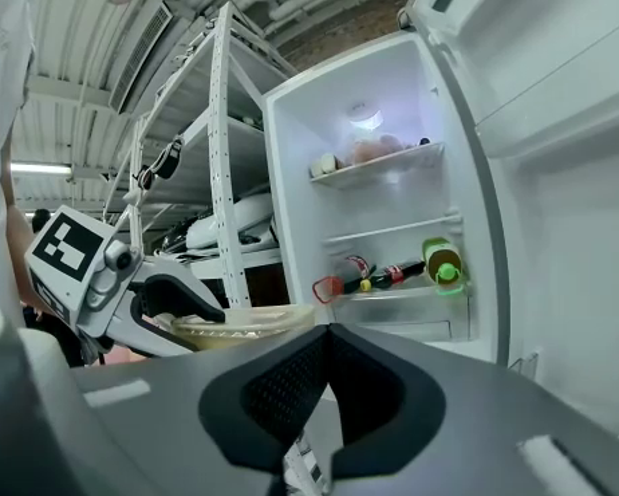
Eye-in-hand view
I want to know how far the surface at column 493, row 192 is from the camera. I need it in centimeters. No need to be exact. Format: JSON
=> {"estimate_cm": 21}
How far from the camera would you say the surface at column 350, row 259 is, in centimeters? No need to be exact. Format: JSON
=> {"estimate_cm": 62}
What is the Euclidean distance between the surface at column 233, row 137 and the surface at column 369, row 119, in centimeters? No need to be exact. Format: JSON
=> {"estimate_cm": 46}
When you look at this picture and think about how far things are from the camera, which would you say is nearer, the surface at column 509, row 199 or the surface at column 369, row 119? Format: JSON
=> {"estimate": "surface at column 509, row 199"}
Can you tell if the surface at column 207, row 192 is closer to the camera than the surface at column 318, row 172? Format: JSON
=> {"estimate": false}
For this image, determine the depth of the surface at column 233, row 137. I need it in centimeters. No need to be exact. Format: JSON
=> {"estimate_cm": 59}
